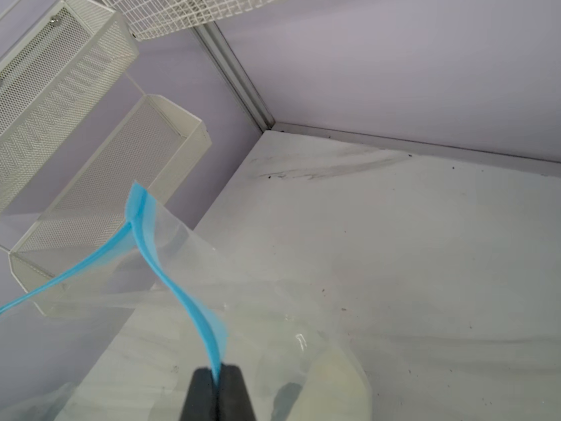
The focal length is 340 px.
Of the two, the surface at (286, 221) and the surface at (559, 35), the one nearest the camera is the surface at (559, 35).
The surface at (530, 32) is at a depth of 34.2 centimetres.
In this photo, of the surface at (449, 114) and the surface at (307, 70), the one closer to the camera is the surface at (449, 114).
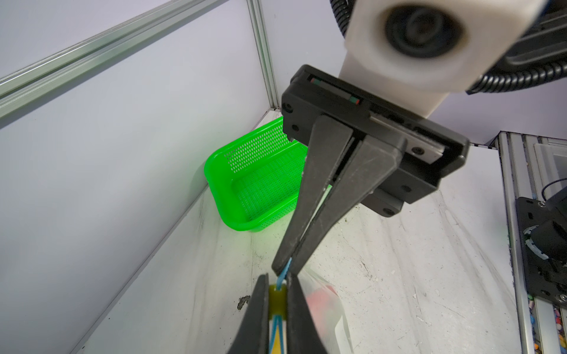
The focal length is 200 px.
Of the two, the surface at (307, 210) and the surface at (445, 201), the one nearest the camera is the surface at (307, 210).
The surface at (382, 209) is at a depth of 14.7 centimetres.
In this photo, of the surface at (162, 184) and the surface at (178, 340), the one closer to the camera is the surface at (178, 340).
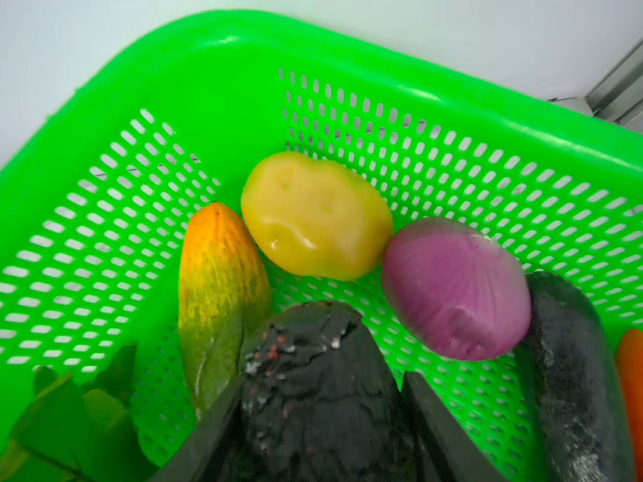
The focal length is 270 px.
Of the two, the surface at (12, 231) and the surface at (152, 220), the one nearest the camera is the surface at (12, 231).
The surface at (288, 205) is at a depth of 15.0 centimetres.
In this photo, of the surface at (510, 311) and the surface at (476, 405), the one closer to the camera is the surface at (510, 311).
